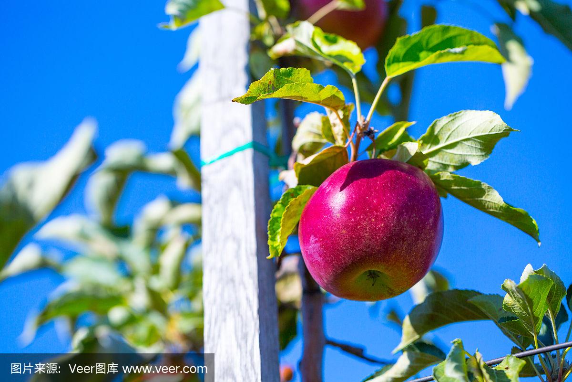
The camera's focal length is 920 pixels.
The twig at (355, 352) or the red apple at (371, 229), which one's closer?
The red apple.
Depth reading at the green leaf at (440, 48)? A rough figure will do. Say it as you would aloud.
Five hundred thirty-one millimetres.
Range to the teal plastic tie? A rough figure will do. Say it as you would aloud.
Six hundred seven millimetres.
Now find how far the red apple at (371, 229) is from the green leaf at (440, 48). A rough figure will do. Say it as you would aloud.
One hundred eighteen millimetres.
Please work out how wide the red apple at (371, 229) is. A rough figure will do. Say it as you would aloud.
Seventy-four millimetres.
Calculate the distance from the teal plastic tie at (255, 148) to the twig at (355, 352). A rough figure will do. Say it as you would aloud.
One hundred fifty-one millimetres.
